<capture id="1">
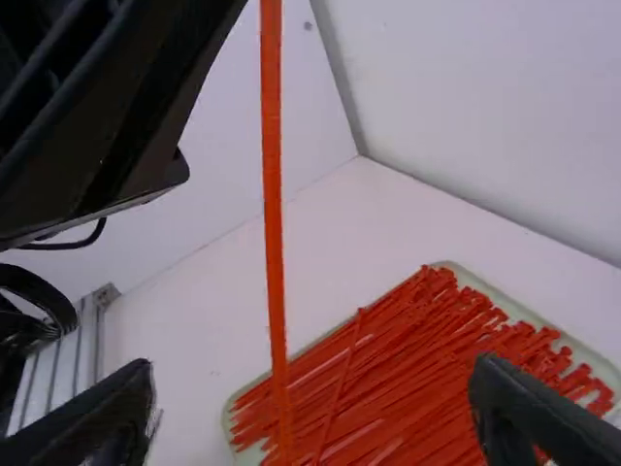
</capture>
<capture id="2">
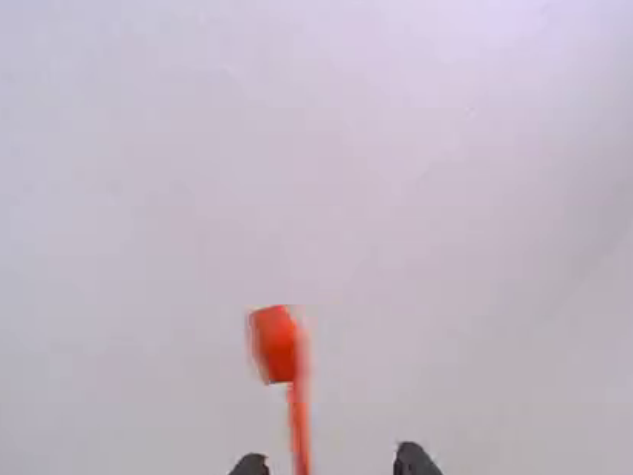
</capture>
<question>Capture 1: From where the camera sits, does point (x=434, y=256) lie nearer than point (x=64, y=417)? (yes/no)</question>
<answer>no</answer>
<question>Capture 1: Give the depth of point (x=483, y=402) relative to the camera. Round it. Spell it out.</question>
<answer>nine centimetres</answer>
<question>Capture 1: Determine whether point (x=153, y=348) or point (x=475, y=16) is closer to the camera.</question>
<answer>point (x=475, y=16)</answer>
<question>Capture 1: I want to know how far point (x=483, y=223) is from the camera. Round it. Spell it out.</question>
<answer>sixty centimetres</answer>
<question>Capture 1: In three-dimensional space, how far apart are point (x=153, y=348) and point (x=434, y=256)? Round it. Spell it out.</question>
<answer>forty-eight centimetres</answer>
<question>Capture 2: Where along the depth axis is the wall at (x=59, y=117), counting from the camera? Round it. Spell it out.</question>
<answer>thirty-eight centimetres</answer>
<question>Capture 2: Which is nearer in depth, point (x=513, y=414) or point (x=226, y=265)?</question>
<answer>point (x=226, y=265)</answer>
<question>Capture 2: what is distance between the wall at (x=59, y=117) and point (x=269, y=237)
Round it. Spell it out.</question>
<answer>twenty centimetres</answer>
